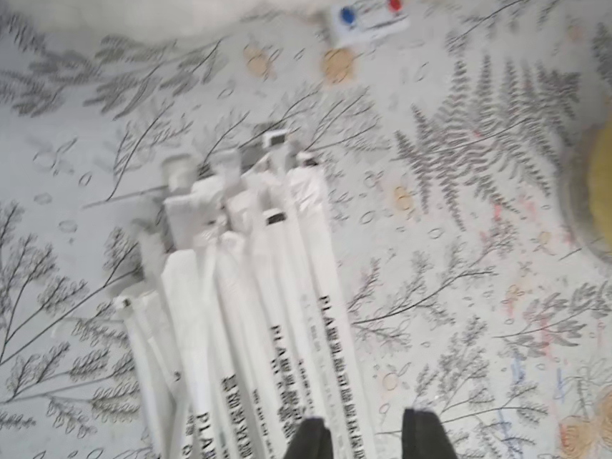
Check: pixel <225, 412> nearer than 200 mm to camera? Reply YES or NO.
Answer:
NO
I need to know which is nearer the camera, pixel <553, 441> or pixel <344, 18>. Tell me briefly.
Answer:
Pixel <344, 18> is closer.
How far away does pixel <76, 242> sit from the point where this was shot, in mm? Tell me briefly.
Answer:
Estimated at 234 mm.
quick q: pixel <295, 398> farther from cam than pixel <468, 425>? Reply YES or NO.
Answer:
NO
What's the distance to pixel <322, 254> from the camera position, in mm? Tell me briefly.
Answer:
I'd say 258 mm.
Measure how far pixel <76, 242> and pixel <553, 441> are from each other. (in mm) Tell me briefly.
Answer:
297 mm
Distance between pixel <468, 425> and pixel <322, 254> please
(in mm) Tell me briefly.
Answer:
Somewhere around 134 mm.
